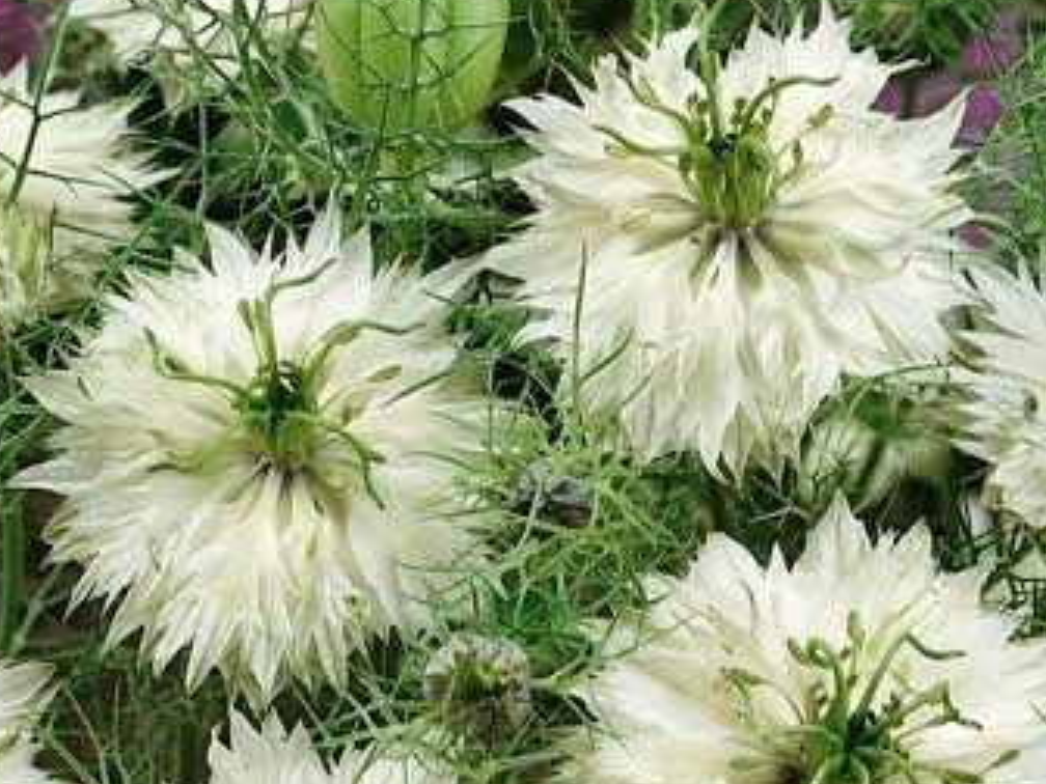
> Grasp planning: width of the green stem @ (10, 570)?
0.2 centimeters
> How far is the love-in-a-mist flower @ (835, 779) located from the green flower center @ (857, 751)?
0.3 centimeters
> For the green flower center @ (857, 751) and the green stem @ (10, 570), whose distance to the camera is larger?
The green stem
